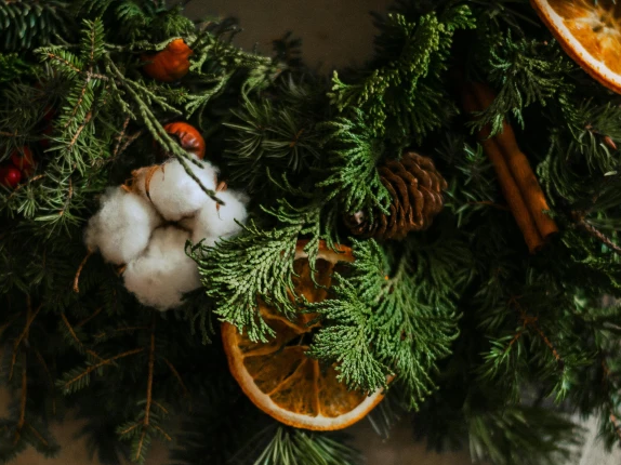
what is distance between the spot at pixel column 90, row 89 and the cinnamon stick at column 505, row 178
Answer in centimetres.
15.3 centimetres
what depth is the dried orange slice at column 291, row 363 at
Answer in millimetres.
334 millimetres
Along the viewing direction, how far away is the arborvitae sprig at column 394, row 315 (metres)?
0.307 metres
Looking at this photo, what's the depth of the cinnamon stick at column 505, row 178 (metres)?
0.327 metres
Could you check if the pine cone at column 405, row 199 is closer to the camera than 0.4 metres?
yep
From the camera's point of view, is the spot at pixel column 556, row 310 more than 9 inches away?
yep
